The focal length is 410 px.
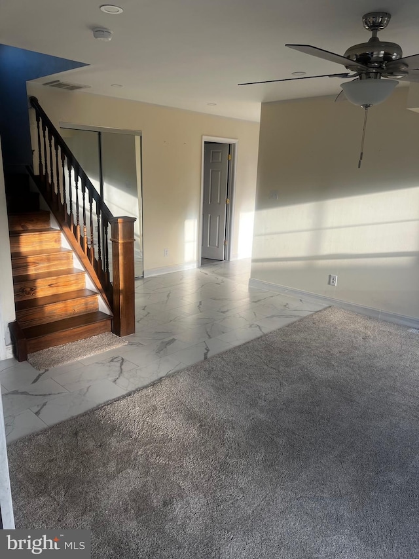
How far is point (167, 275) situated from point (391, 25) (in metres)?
4.46

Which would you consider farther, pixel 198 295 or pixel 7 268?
pixel 198 295

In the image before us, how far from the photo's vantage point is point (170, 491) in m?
2.03

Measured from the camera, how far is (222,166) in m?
7.09

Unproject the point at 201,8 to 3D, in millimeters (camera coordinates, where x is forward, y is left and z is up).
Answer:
(2295, 46, 1518)

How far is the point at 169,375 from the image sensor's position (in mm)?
3191

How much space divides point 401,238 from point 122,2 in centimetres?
349

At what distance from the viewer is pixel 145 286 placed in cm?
571

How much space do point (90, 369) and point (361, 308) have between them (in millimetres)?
3167

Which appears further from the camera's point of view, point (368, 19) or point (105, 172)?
point (105, 172)

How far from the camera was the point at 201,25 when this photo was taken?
2564mm

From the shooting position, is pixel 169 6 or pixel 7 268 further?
pixel 7 268

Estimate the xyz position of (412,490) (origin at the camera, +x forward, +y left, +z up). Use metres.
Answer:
(2.10, -1.04, -1.08)

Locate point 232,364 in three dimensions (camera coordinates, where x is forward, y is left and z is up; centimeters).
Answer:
(342, -19, -71)

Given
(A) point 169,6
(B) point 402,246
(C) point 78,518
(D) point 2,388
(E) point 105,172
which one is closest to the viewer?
(C) point 78,518

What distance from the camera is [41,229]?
4.27m

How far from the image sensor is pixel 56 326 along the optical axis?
12.0 feet

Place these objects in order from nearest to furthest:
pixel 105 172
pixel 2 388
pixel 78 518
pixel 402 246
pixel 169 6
pixel 78 518 < pixel 169 6 < pixel 2 388 < pixel 402 246 < pixel 105 172

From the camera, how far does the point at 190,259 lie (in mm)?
6789

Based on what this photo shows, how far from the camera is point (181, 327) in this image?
423 centimetres

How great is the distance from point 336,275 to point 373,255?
53 centimetres

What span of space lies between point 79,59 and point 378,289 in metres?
3.79

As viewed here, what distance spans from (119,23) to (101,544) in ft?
9.37
